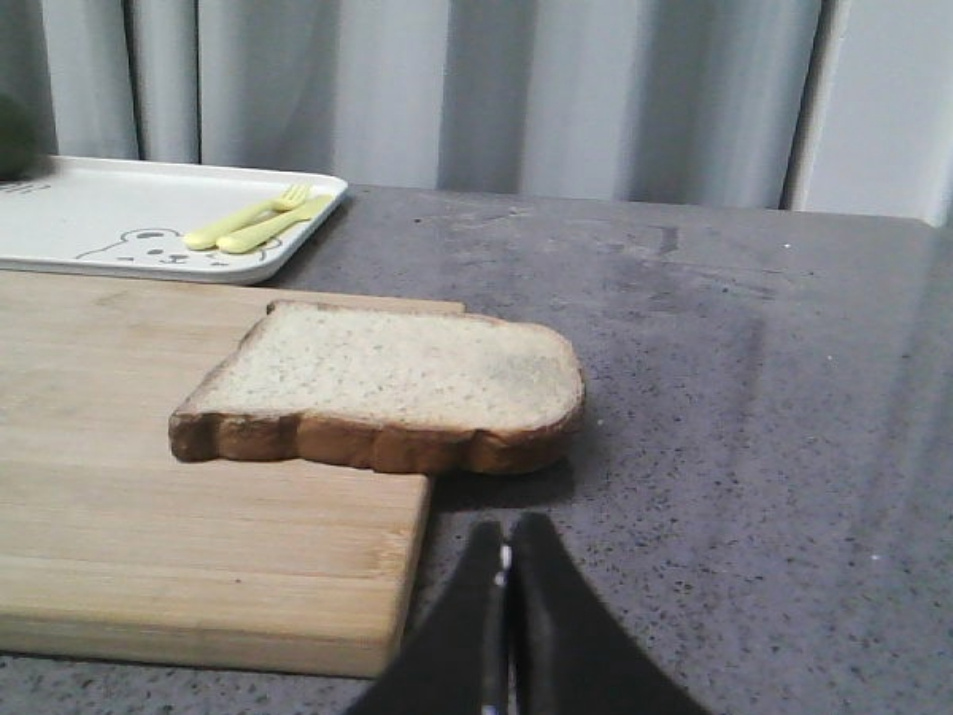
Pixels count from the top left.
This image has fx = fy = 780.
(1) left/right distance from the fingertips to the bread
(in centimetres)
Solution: Looks like 4.6cm to the left.
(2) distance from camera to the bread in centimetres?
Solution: Close to 28.4cm.
